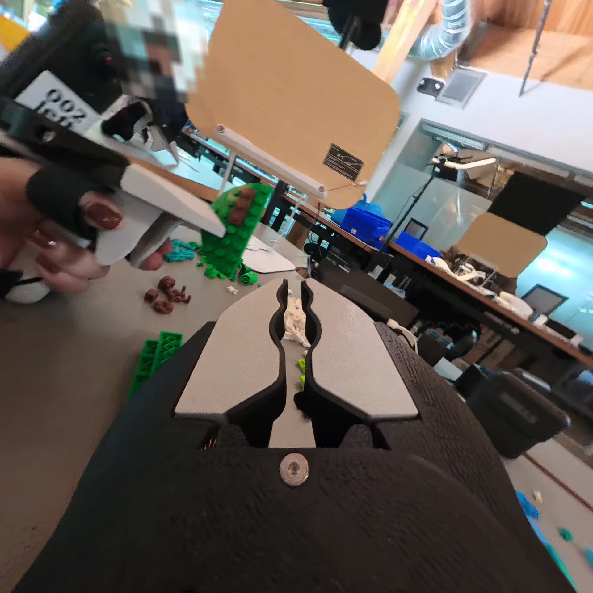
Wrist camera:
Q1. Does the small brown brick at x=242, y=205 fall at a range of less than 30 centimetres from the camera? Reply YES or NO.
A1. YES

